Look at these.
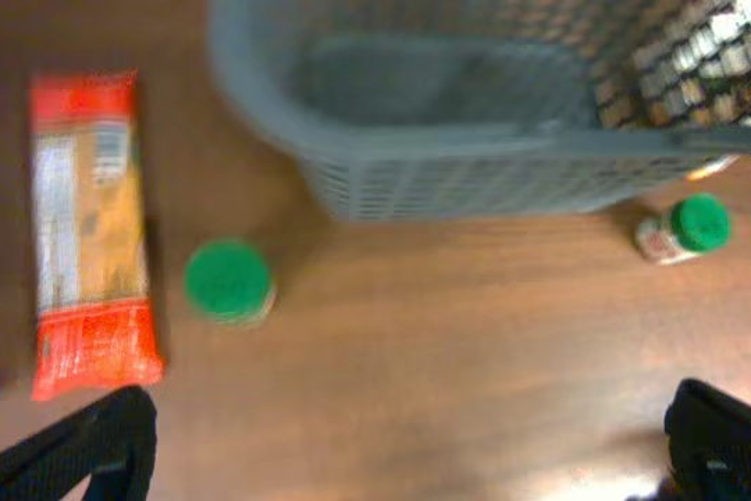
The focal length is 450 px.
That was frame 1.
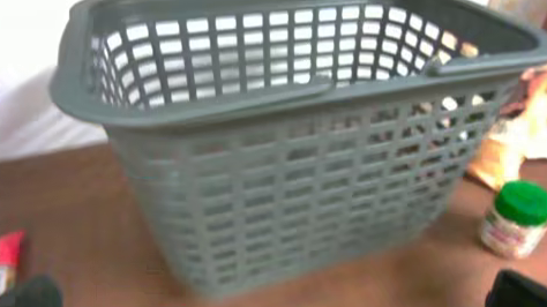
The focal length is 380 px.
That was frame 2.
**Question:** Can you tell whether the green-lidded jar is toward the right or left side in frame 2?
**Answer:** Right.

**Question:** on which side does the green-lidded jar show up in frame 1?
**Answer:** Left.

